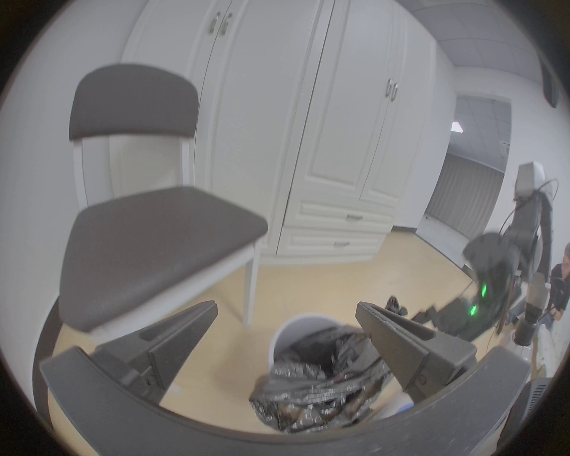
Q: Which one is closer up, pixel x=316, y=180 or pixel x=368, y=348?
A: pixel x=368, y=348
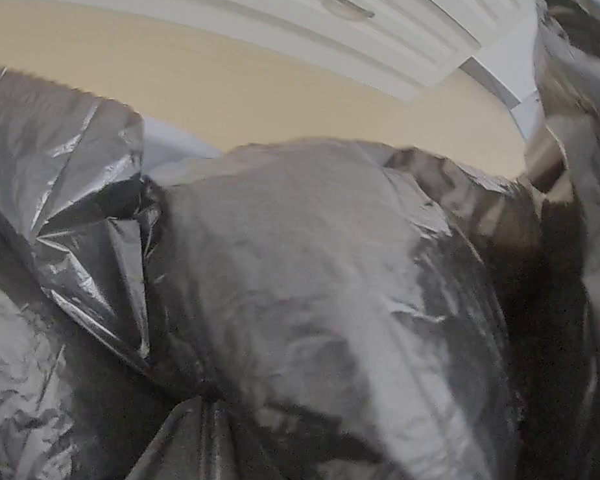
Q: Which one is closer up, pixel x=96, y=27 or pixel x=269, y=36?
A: pixel x=96, y=27
